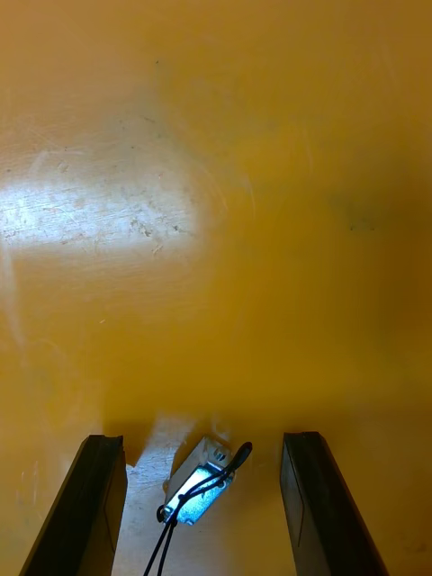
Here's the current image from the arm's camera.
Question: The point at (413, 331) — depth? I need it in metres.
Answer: 0.095 m.

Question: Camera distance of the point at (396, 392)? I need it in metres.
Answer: 0.098 m.

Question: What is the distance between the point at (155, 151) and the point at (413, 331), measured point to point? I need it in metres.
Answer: 0.083 m.

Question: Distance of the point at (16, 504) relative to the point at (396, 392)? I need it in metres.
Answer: 0.120 m.

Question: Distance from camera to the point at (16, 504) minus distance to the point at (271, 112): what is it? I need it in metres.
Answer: 0.023 m.

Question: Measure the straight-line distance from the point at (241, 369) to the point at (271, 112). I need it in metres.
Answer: 0.067 m.

